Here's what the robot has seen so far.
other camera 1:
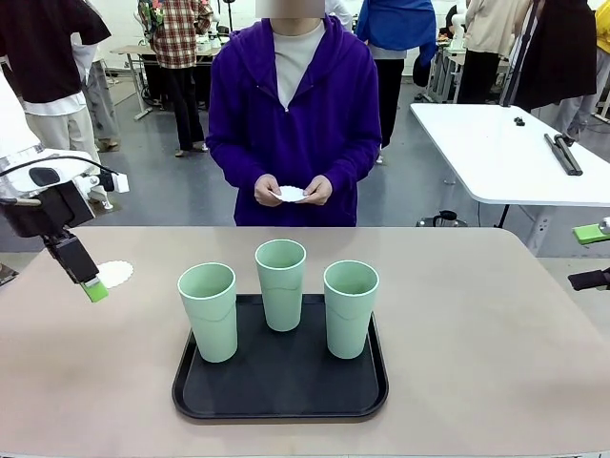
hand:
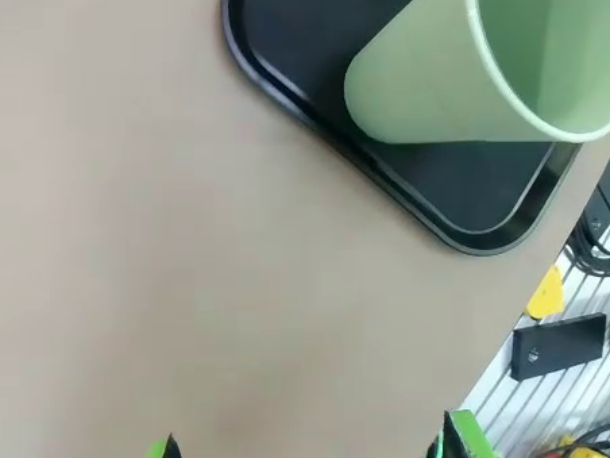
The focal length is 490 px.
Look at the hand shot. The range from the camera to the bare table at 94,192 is 26.3 centimetres.
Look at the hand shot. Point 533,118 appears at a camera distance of 14.7 centimetres.
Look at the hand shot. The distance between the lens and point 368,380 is 31.6 centimetres.
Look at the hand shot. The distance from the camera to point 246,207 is 28.6 centimetres.
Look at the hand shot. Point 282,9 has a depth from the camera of 27.5 centimetres.
